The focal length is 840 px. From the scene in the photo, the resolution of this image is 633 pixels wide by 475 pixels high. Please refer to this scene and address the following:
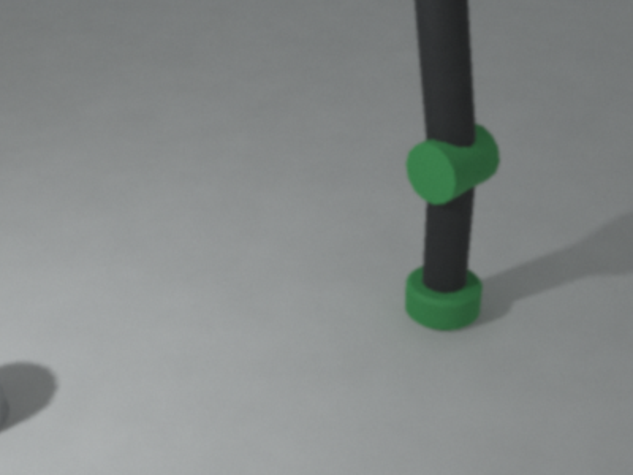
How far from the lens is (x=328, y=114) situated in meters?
1.22

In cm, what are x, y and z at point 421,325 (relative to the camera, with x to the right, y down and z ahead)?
(9.9, 8.3, 79.0)

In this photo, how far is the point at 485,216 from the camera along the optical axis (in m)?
0.96

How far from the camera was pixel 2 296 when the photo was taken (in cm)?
84.8

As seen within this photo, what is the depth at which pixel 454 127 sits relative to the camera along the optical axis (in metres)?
0.69

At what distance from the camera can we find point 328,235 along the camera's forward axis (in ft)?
3.07

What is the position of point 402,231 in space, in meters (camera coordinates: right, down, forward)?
(0.096, -0.006, 0.937)

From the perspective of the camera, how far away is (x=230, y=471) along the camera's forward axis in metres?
0.64

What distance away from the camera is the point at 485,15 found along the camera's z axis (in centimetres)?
159.4

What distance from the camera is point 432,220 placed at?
2.438 ft

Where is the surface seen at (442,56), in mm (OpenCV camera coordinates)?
(99, -143, 670)

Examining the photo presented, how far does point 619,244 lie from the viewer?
90.3cm
